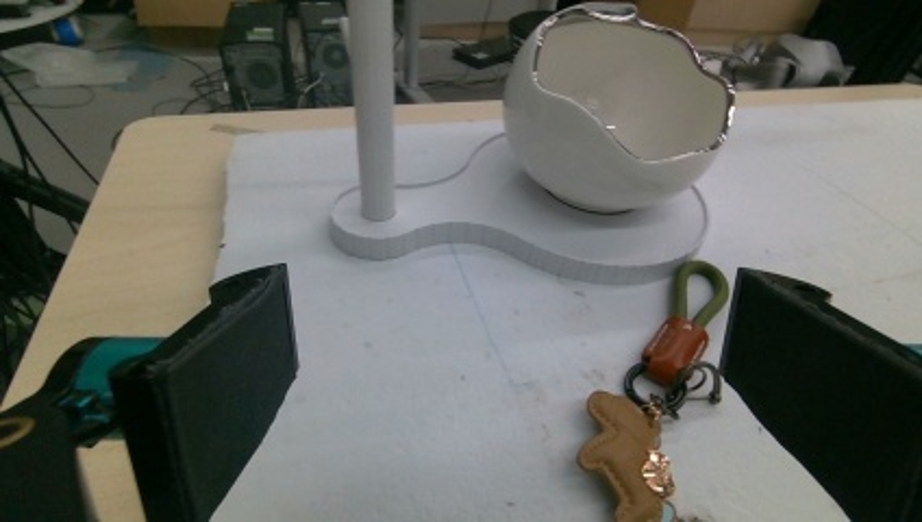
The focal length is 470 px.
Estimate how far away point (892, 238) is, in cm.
34.4
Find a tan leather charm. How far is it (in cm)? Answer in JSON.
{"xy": [623, 455], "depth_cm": 19.0}
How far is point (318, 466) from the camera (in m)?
0.186
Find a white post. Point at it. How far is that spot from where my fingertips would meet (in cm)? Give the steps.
Where the fingertips would meet: pixel (501, 292), depth ≈ 11.4 cm
White post: pixel (375, 135), depth ≈ 24.8 cm
Ahead = object depth - fingertip depth = 24.8 - 11.4 = 13.4 cm
Right of the fingertips ≈ -5.5 cm
Down from the fingertips ≈ -7.3 cm
Distance = √(ahead² + right² + down²) = √(13.4² + (-5.5)² + (-7.3)²) = 16.2 cm
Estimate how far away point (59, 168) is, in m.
1.431
